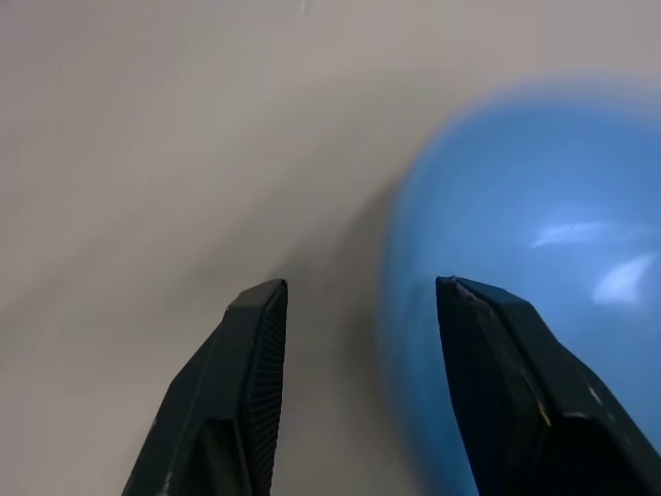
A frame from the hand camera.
Operator: Looking at this photo, what's the depth of the point at <243, 353>?
Robot: The point at <243, 353> appears at a camera distance of 6.8 cm.
Operator: Find the depth of the point at <569, 377>.
Robot: The point at <569, 377> appears at a camera distance of 6.1 cm.
Operator: What's the range from the camera to the point at <535, 351>?
Robot: From the lens, the point at <535, 351> is about 6.5 cm away.
Operator: Range to the point at <512, 311>?
Robot: The camera depth at the point at <512, 311> is 7.3 cm.
Operator: camera to the point at <496, 385> distance pls
Robot: Judging by eye, the point at <496, 385> is 6.7 cm from the camera.
Operator: Please tell me the depth of the point at <245, 471> as seen from the camera.
Robot: Measured from the camera, the point at <245, 471> is 6.4 cm away.
Operator: Range to the point at <547, 419>?
Robot: Relative to the camera, the point at <547, 419> sits at a depth of 5.8 cm.
Operator: Distance from the point at <496, 385> to the point at <512, 311>?
Robot: Measured point to point, the point at <512, 311> and the point at <496, 385> are 1.4 cm apart.
